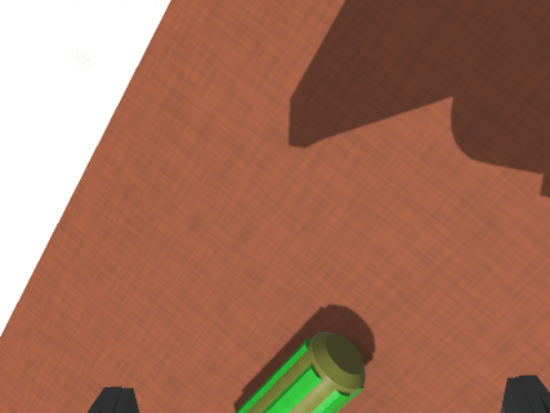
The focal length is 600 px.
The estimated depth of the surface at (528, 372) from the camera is one hundred seventy-three millimetres.
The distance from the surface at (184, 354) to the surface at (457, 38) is one hundred forty-two millimetres.
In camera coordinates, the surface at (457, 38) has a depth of one hundred fifty-three millimetres.
